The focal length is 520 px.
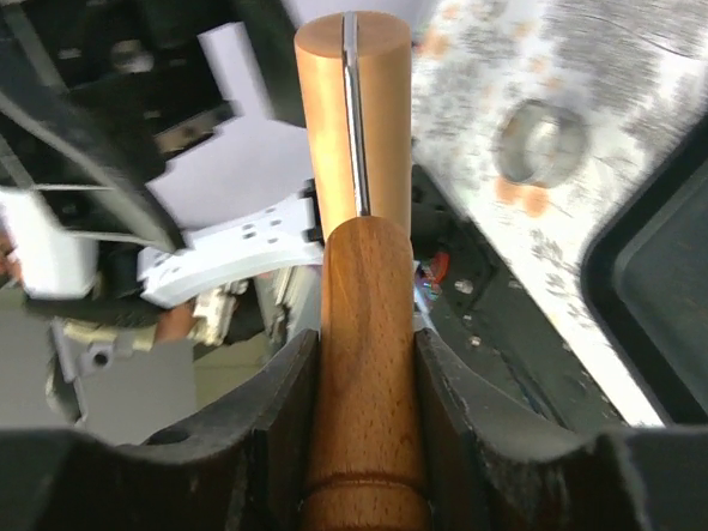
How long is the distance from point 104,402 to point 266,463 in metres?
2.39

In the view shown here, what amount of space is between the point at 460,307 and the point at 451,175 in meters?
0.15

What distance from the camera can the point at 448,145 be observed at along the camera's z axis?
0.57 m

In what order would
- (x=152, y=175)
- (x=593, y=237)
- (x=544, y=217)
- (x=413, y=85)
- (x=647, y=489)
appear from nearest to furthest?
(x=647, y=489)
(x=152, y=175)
(x=593, y=237)
(x=544, y=217)
(x=413, y=85)

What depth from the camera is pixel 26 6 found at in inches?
8.46

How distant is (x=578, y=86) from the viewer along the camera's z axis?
0.41 meters

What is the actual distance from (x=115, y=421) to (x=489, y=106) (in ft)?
6.97

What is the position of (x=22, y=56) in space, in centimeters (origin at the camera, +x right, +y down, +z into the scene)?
(-12.1, -7.6, 19.2)

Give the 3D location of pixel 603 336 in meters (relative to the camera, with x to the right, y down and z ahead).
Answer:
(0.183, 0.052, 0.373)

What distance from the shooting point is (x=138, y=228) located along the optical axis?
202 millimetres

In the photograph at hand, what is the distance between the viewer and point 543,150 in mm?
442

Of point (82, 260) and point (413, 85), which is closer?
point (82, 260)

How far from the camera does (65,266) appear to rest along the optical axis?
0.47 metres

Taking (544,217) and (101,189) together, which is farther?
(544,217)

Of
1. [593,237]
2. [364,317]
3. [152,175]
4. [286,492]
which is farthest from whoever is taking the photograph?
[593,237]

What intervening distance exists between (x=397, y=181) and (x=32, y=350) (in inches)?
93.33

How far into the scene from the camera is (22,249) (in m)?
0.44

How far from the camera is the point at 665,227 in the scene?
0.34 m

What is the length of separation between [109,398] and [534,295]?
2.15 metres

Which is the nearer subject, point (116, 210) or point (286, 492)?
point (286, 492)

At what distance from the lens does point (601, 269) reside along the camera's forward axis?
1.206 feet

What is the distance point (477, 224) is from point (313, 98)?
36.5 cm

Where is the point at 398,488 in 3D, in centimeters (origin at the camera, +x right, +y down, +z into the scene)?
(0.9, 4.4, 10.2)
